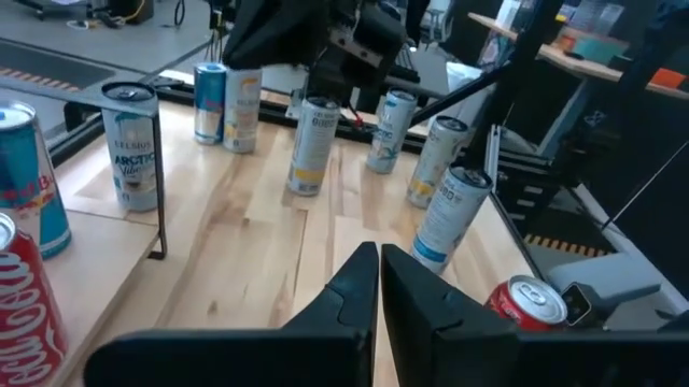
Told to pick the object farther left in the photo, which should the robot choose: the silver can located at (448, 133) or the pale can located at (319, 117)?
The pale can
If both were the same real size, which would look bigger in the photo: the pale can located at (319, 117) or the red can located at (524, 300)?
The red can
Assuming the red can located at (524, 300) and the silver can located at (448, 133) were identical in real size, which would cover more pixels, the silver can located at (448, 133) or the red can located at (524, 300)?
The red can
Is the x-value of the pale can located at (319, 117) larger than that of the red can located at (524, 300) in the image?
No
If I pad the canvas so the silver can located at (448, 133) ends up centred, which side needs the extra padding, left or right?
Right
